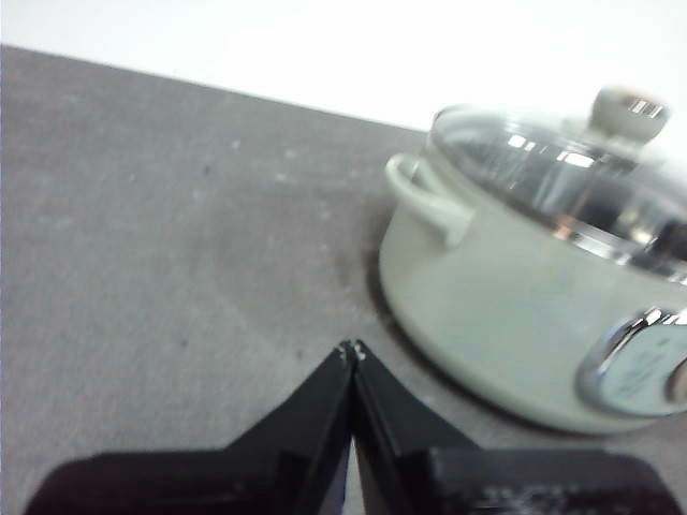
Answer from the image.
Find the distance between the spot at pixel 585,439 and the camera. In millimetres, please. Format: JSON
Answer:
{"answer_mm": 330}
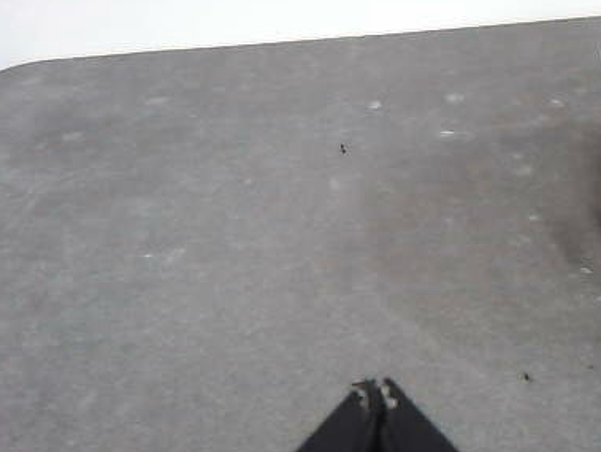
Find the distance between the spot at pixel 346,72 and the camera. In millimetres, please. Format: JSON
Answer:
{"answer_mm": 661}
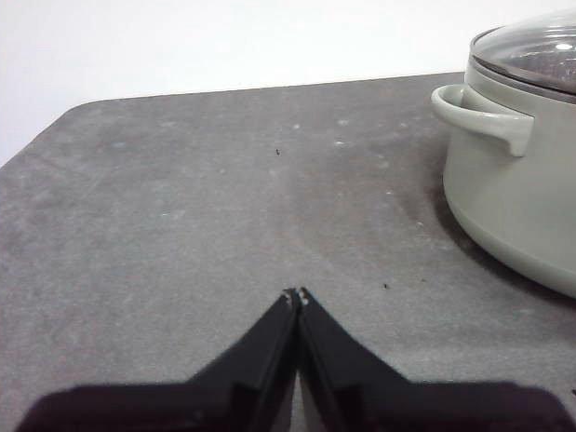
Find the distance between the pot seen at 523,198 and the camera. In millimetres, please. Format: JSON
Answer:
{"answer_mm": 259}
